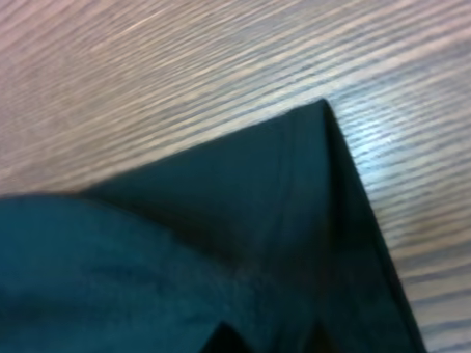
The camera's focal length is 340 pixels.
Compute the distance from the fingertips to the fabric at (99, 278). 16.2cm from the fingertips.
